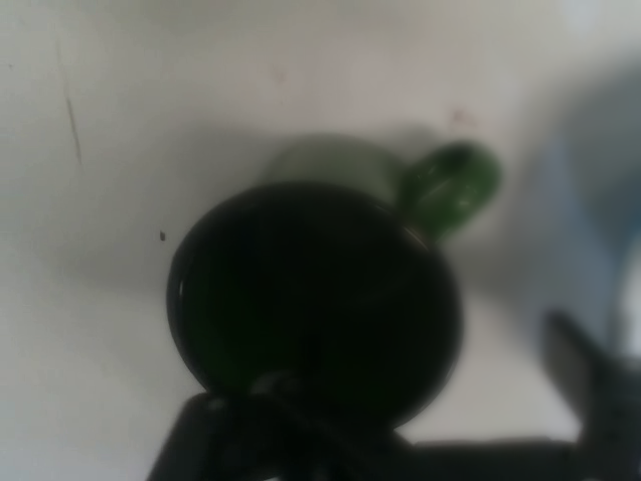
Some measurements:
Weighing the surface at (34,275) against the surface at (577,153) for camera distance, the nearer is the surface at (577,153).
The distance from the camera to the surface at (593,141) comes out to 21.5 cm.
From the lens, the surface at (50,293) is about 27.9 cm away.
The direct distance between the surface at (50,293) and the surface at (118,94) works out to 10.3 cm.
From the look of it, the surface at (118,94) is 23.2 cm from the camera.
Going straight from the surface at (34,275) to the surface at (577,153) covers 23.1 cm.
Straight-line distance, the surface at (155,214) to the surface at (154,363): 7.8 cm.
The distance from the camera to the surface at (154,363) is 28.8 cm.
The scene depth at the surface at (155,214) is 25.3 cm.
